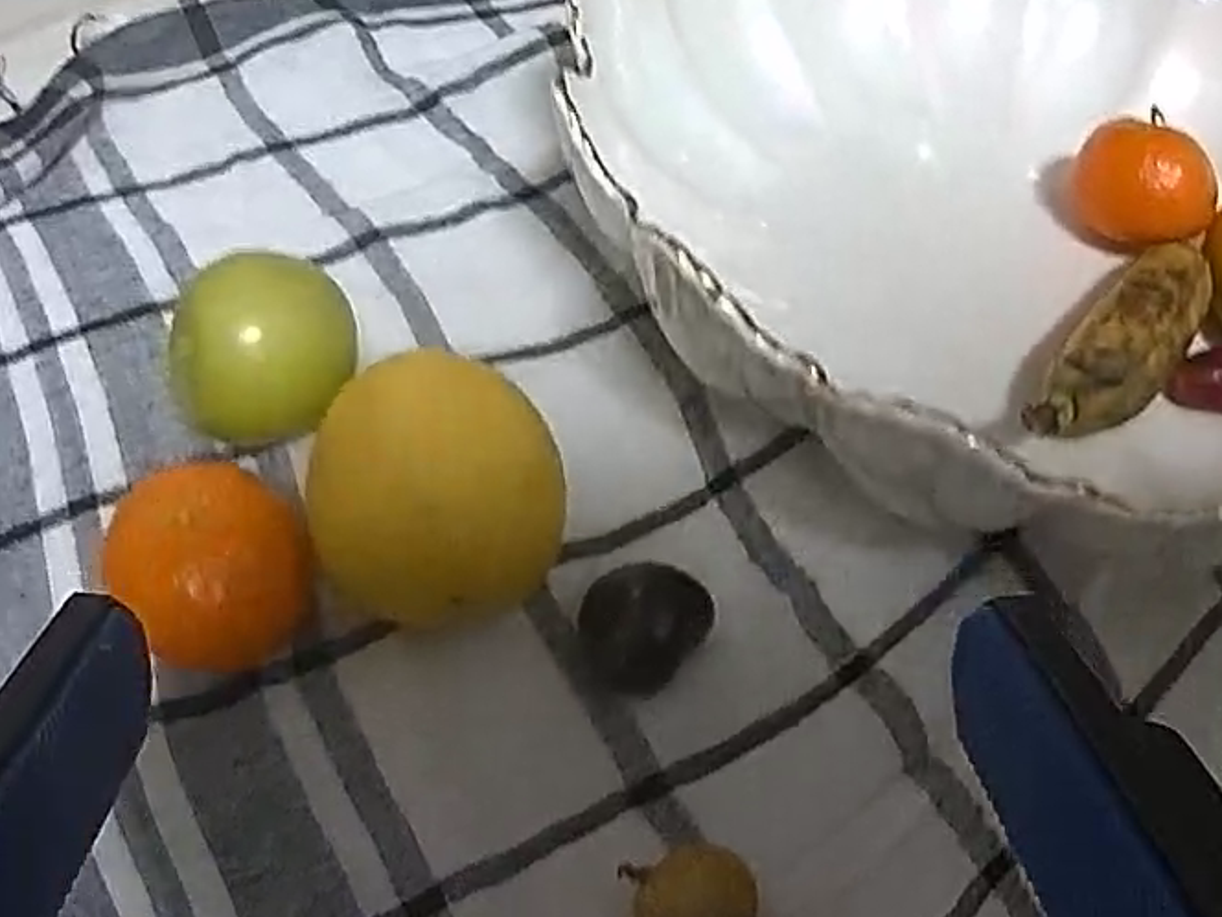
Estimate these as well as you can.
If someone blew on the spotted banana from the side facing away from the middle of the photo, which way would it drift in the image, right or left?
Left
From the camera's view, a person staring at the small brown fruit at 694,901 hears 'look at the spotted banana'. Which way do they turn, right or left?
Right
If the big yellow fruit at 437,463 started tipping sideways toward the dark plum, which side of the big yellow fruit at 437,463, right or left as the camera sees it, would need a brace?
Right
Stretching a string straight from the camera to each, which of the small brown fruit at 694,901 or the tangerine at 1145,177 needs less string?
The small brown fruit
If each object's y is its pixel distance from the top edge of the image, which is nearer zero, the spotted banana or the tangerine at 1145,177?
The tangerine
If someone named the wrong side of the big yellow fruit at 437,463 for the dark plum from the camera's view, which side would a correction say: left or right?
Right
